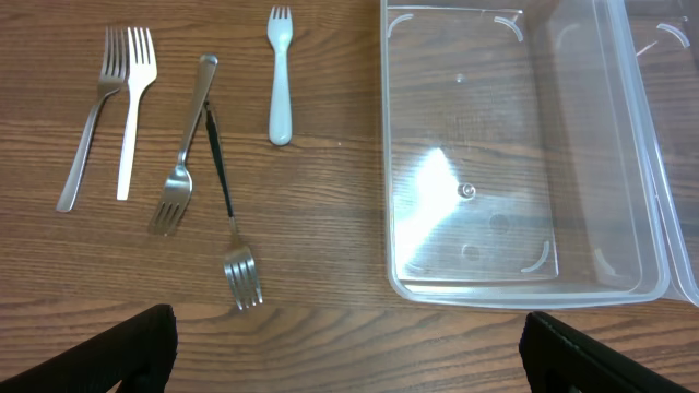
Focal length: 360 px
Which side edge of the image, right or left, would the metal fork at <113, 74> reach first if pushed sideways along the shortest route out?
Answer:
left
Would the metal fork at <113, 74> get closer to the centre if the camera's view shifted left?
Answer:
yes
